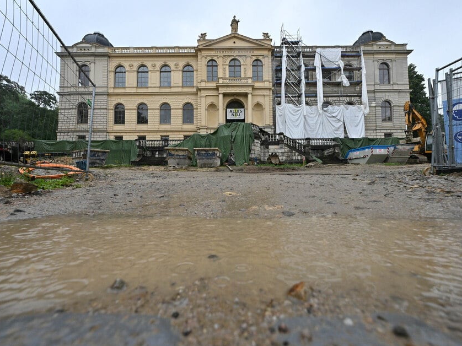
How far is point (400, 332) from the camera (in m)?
0.707
